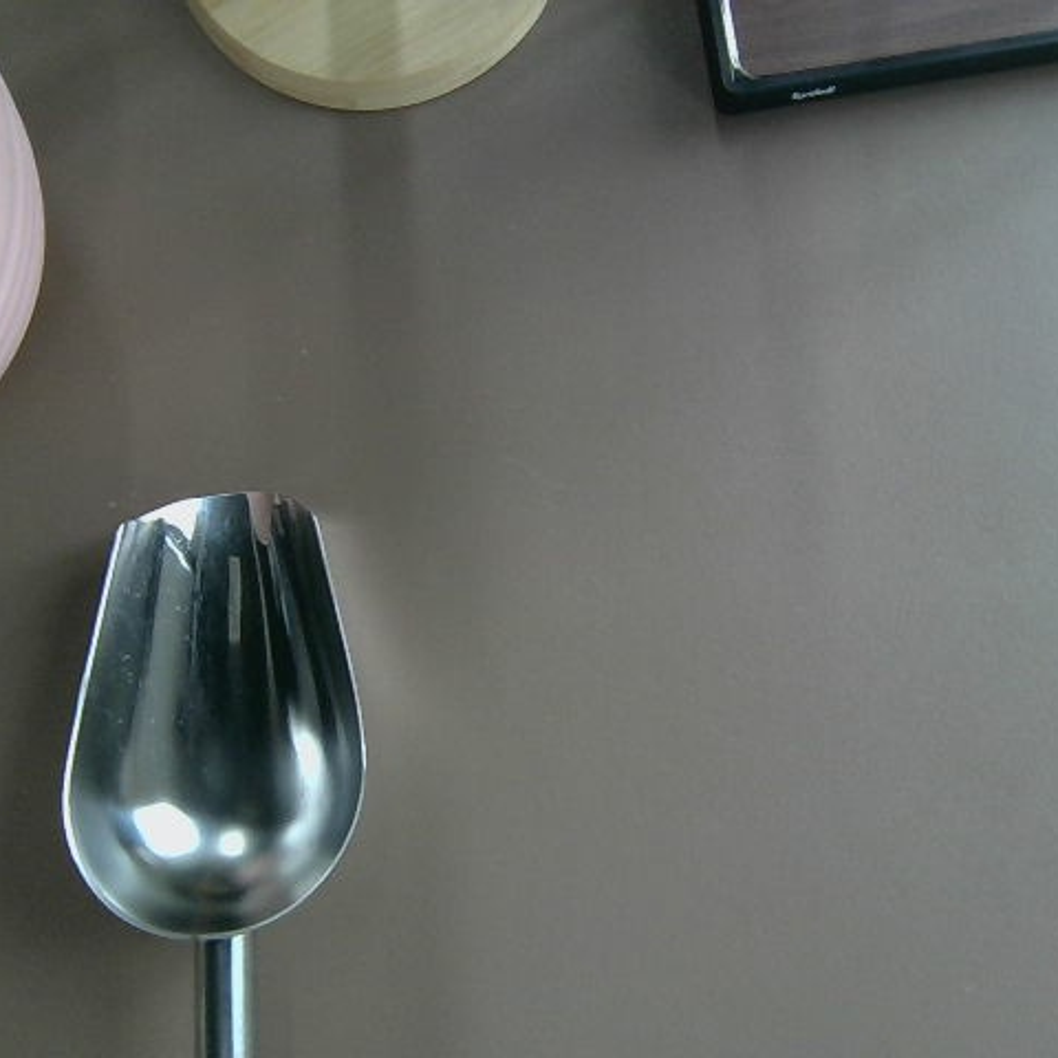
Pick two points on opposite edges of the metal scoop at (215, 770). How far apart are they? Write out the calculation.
Real size ≈ 14.7 cm
Opposite edges: (185, 936), (266, 494)
Apparent size = √((266 − 185)² + (936 − 494)²) = 449 px
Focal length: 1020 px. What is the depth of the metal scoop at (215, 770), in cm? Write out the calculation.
Distance = focal length × real size ÷ apparent size = 1020 × 14.7 ÷ 449 = 33.4 cm
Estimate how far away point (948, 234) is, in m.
0.37
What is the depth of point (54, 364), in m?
0.38
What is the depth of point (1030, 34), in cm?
36.4
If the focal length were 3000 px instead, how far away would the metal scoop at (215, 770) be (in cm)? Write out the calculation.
Distance = focal length × real size ÷ apparent size = 3000 × 14.7 ÷ 449 = 98.2 cm
